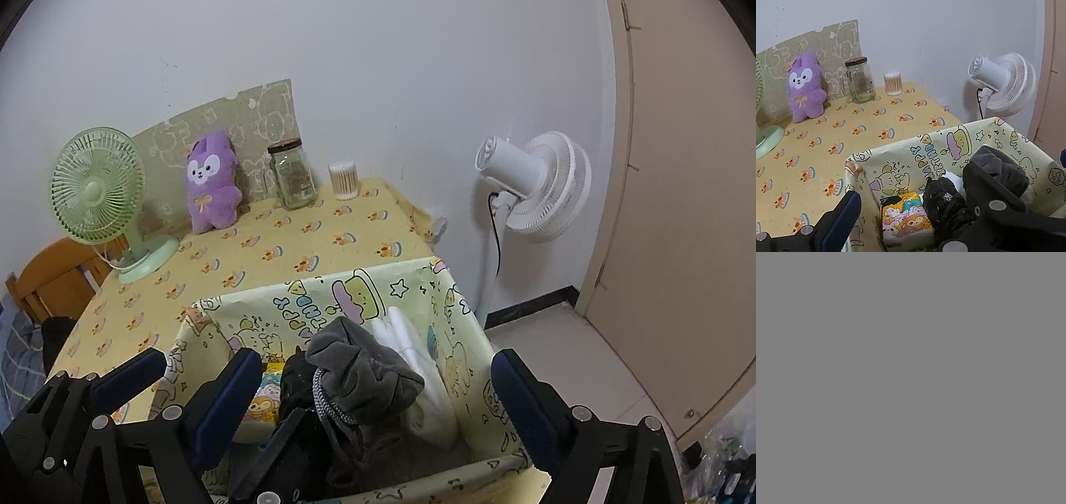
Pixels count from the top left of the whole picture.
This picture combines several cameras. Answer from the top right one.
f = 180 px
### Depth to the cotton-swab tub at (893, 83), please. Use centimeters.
57.6

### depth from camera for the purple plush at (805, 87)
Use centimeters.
49.2

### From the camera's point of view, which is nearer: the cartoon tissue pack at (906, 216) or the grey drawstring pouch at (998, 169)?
grey drawstring pouch

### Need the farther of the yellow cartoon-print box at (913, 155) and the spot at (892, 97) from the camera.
spot at (892, 97)

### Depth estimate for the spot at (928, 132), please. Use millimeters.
381

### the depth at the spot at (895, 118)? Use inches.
17.5

